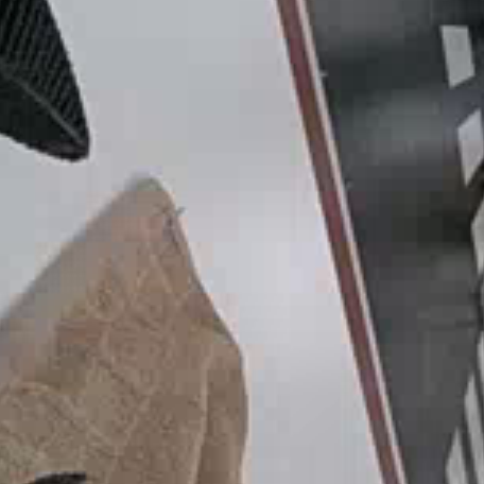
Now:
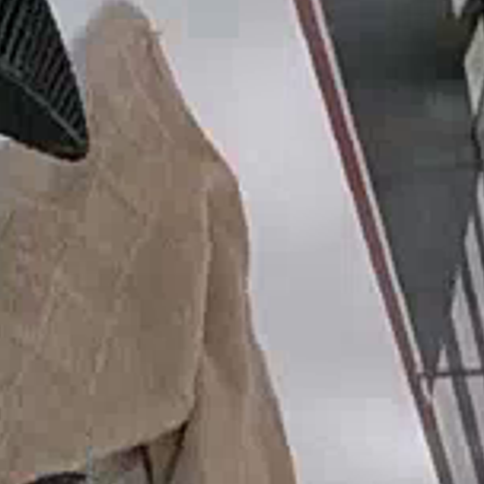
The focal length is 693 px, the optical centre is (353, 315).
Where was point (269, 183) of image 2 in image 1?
[274, 353]
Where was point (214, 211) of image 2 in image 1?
[215, 393]
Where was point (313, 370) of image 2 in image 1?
out of view
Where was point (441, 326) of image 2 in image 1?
out of view
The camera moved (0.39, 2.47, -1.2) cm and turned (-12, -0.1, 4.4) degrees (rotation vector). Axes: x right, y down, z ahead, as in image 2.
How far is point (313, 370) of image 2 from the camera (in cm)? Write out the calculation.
Same point in image 1: out of view, so can't triangulate
Depth by eye: about 54.9 cm
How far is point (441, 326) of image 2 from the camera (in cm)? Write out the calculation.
Same point in image 1: out of view, so can't triangulate
Depth by eye: about 439.4 cm
